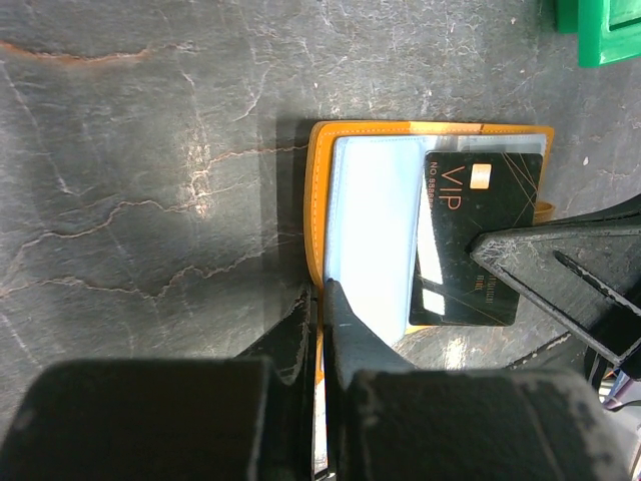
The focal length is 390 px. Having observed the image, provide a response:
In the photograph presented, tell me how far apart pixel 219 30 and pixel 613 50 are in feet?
0.570

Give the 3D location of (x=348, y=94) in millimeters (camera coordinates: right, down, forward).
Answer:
(8, -54, 143)

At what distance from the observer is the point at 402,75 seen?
15.5cm

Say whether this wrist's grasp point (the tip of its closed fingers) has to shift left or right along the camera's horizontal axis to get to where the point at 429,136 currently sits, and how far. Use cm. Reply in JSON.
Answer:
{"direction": "right", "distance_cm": 4.6}

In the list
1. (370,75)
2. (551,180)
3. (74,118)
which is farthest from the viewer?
(551,180)

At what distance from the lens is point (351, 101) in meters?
0.145

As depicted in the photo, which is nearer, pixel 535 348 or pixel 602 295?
pixel 602 295

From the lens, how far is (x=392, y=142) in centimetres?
15.4

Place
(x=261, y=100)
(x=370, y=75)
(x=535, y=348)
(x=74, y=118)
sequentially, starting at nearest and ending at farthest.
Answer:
(x=74, y=118) < (x=261, y=100) < (x=370, y=75) < (x=535, y=348)

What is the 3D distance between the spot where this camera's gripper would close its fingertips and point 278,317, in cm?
2.0

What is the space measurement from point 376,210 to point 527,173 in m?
0.076

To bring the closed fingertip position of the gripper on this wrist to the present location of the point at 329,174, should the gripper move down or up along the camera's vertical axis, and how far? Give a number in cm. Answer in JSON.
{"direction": "up", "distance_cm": 4.4}

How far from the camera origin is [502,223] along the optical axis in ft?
0.592

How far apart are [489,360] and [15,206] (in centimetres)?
27.4

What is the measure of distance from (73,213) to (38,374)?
47mm

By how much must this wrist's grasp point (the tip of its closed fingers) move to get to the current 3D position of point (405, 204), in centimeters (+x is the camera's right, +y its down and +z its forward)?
(3.5, -3.5, 1.7)

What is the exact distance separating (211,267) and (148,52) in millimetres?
65

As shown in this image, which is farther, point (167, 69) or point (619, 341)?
point (619, 341)

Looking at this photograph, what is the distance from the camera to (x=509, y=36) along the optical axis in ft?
0.612

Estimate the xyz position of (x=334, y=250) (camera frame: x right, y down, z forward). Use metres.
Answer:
(0.003, 0.003, 0.150)

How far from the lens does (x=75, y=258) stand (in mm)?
107

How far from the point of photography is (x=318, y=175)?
0.450 feet

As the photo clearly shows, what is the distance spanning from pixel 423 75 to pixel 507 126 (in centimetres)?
6.0

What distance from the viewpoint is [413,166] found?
0.538 feet

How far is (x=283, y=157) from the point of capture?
0.443 ft

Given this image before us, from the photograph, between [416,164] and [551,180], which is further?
[551,180]

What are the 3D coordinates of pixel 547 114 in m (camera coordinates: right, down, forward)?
(0.128, -0.074, 0.226)
